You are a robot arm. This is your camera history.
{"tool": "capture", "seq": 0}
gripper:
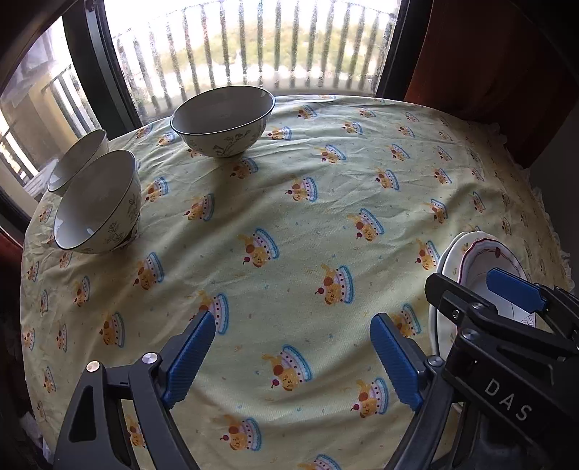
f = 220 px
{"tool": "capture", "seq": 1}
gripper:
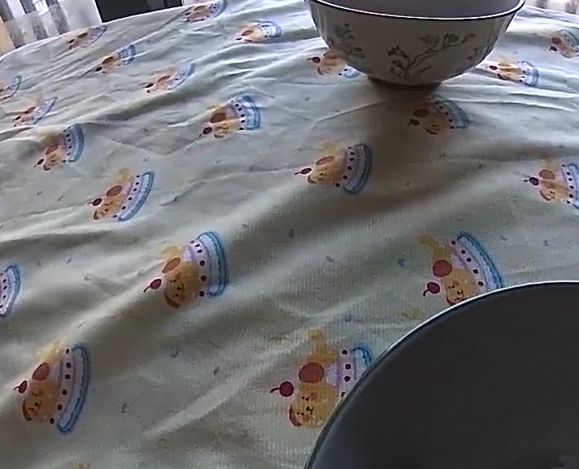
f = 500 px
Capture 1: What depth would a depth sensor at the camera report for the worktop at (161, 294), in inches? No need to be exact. 8 inches
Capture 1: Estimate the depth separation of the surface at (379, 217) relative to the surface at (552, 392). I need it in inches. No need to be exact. 5 inches
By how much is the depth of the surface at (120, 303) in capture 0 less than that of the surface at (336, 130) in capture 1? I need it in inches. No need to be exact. 4 inches
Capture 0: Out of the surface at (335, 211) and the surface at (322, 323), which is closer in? the surface at (322, 323)
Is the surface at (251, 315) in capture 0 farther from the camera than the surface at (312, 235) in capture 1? no
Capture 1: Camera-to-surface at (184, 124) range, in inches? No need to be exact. 12 inches
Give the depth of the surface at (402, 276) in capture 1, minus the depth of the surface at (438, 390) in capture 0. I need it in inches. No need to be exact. 6 inches
